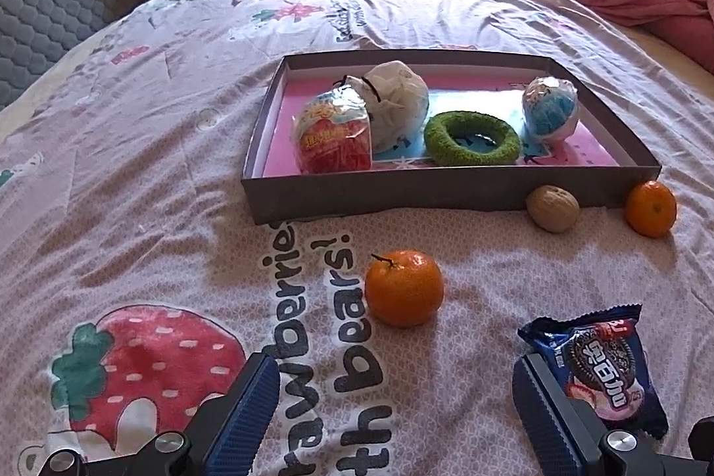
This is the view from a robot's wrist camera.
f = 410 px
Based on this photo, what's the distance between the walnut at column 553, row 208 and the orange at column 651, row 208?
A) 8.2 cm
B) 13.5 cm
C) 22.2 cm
A
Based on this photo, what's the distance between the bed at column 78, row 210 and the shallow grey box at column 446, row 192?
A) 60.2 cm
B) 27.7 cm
B
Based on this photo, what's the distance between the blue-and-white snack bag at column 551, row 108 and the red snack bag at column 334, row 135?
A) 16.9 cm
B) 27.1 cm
A
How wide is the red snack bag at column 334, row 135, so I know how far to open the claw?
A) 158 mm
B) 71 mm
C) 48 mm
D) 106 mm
C
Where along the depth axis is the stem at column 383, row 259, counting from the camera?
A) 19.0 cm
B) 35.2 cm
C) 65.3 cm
A
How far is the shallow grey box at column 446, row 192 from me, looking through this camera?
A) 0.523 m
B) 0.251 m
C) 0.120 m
B
